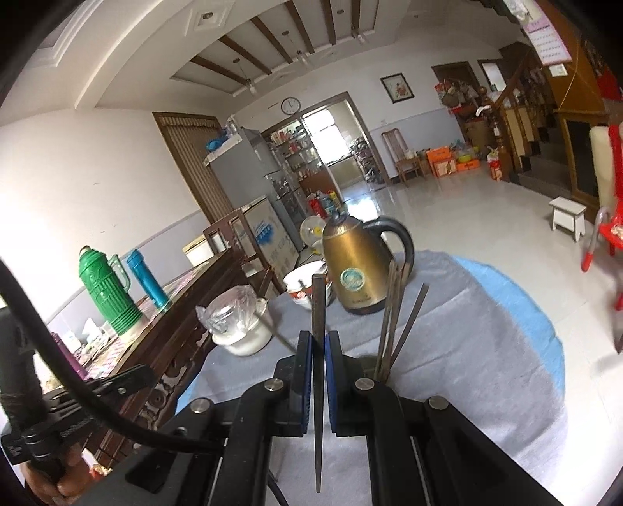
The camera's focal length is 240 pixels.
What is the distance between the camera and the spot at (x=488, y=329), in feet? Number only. 1.1
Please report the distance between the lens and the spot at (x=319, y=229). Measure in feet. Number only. 8.8
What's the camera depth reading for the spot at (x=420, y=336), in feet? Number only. 1.3
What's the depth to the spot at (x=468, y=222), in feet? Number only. 6.0
